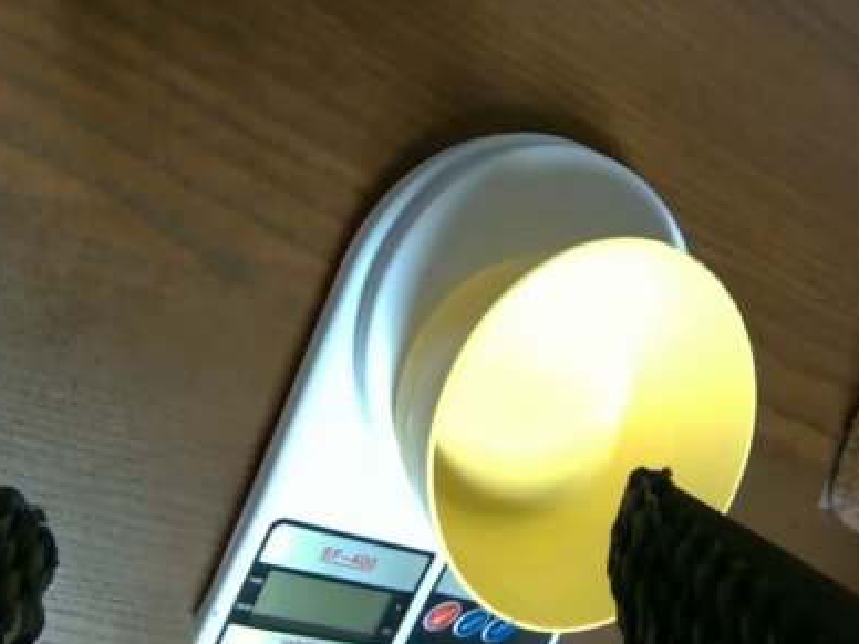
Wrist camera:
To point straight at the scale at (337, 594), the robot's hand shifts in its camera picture down.
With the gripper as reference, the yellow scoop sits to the right.
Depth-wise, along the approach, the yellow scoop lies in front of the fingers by 147 mm.
